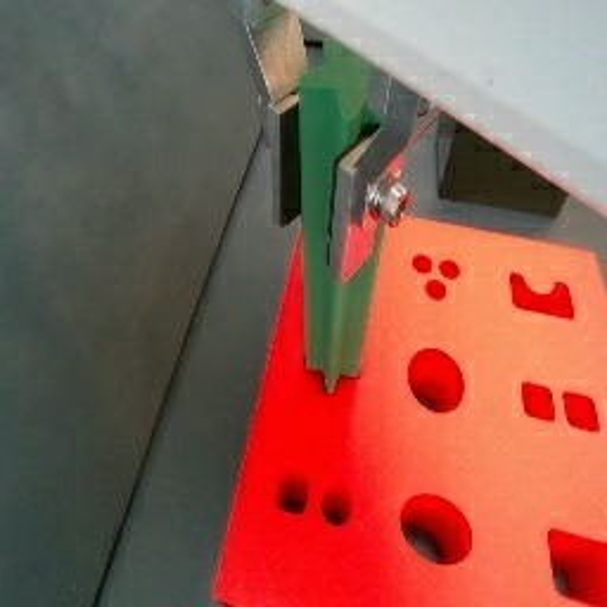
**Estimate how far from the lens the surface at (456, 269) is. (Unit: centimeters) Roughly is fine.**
~28 centimetres

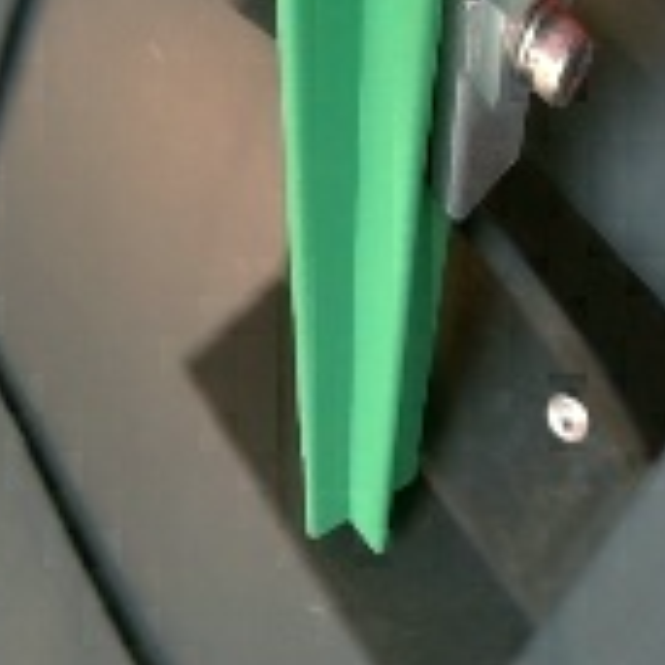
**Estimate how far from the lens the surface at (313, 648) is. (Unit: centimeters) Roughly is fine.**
~28 centimetres

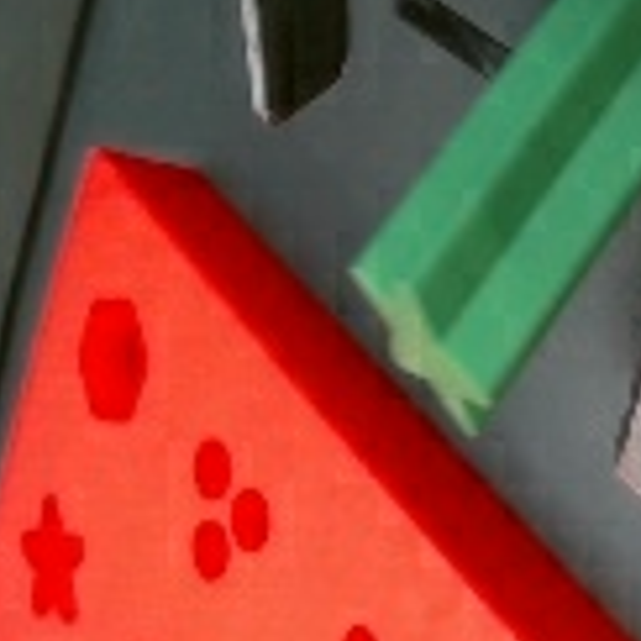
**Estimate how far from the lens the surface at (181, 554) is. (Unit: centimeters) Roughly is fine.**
~28 centimetres

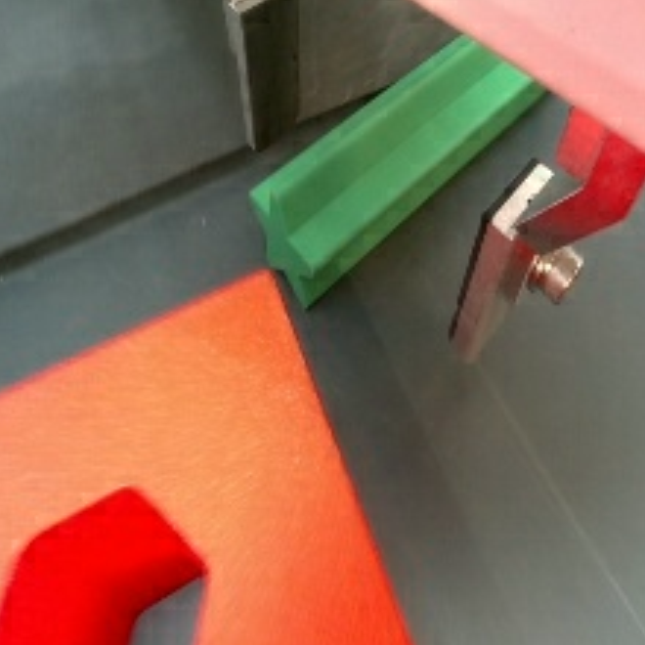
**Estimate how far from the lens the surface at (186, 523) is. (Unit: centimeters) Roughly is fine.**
~8 centimetres

